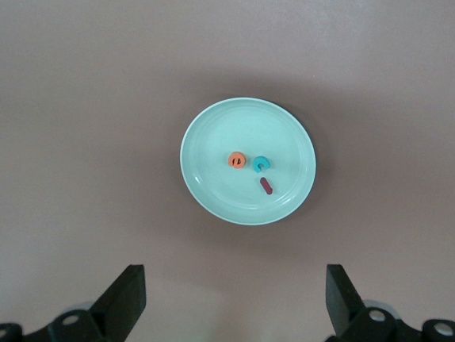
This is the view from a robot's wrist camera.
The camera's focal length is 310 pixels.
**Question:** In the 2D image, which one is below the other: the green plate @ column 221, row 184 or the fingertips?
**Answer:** The fingertips

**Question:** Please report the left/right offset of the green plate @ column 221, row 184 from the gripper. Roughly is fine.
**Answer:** Left by 44 mm

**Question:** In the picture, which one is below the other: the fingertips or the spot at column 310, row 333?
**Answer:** The spot at column 310, row 333

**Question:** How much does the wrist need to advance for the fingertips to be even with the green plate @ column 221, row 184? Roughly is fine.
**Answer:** 312 mm

